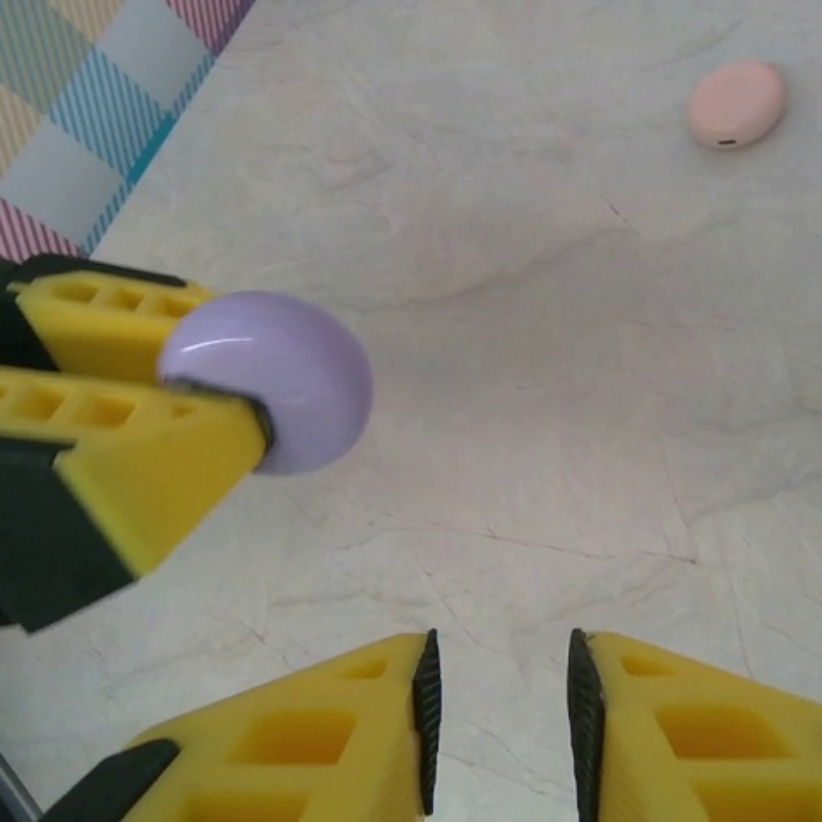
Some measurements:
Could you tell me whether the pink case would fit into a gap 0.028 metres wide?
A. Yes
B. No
B
